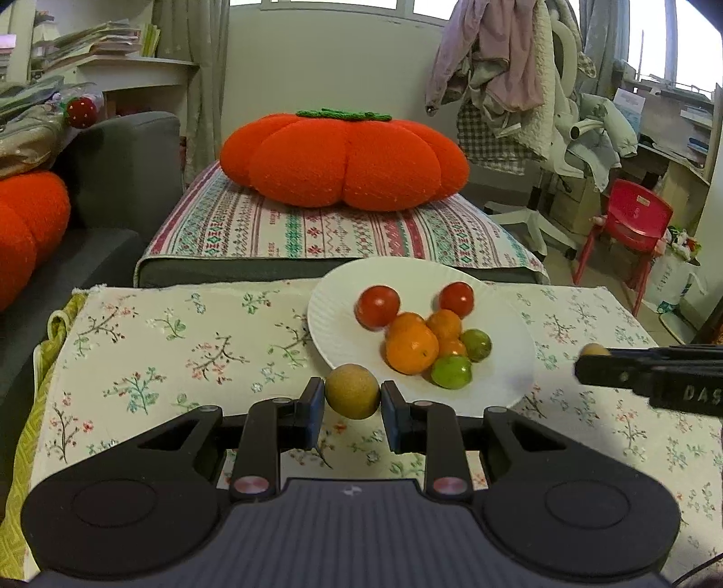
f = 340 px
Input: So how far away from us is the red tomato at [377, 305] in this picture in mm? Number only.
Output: 296
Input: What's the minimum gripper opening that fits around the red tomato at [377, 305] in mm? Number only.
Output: 37
